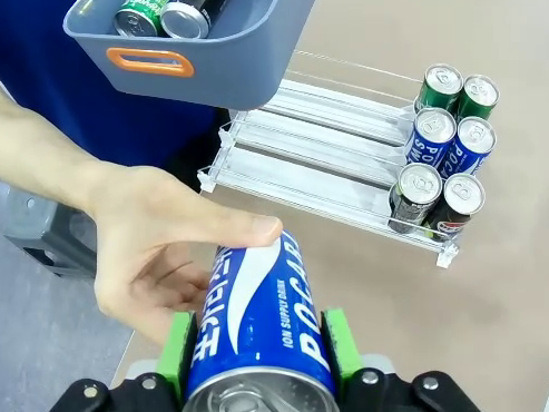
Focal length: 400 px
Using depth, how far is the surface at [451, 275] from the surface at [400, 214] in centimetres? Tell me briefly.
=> Around 13.1 centimeters, point to point.
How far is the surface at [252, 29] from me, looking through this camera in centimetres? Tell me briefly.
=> Roughly 25.6 centimeters.
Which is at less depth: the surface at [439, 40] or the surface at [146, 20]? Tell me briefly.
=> The closer one is the surface at [146, 20].
